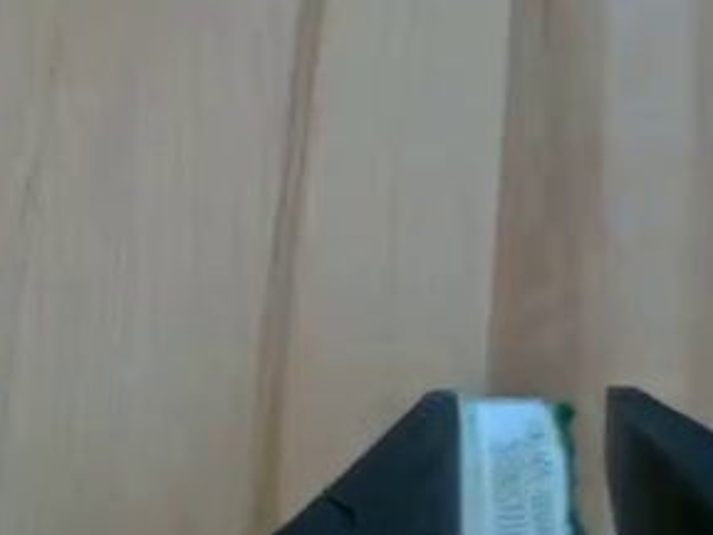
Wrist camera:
Of point (x=13, y=261) and point (x=664, y=33), the more distant from the viewpoint is point (x=664, y=33).
Of point (x=456, y=432) and point (x=592, y=474), the more distant from the viewpoint is point (x=592, y=474).
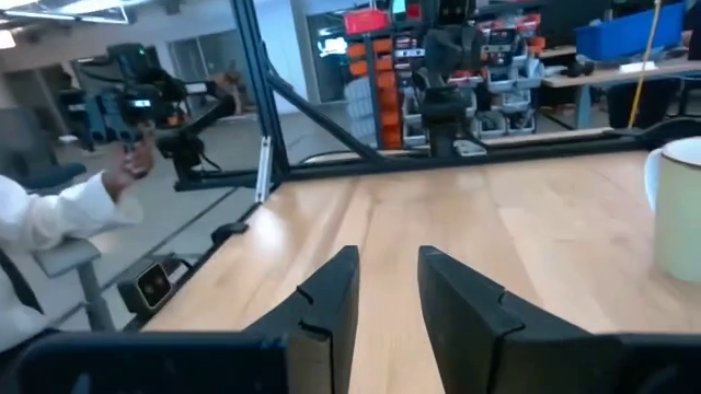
Of point (x=455, y=346) and point (x=523, y=119), the more distant from the viewpoint is point (x=523, y=119).
Of point (x=592, y=57) and point (x=59, y=53), the more distant from the viewpoint is point (x=59, y=53).
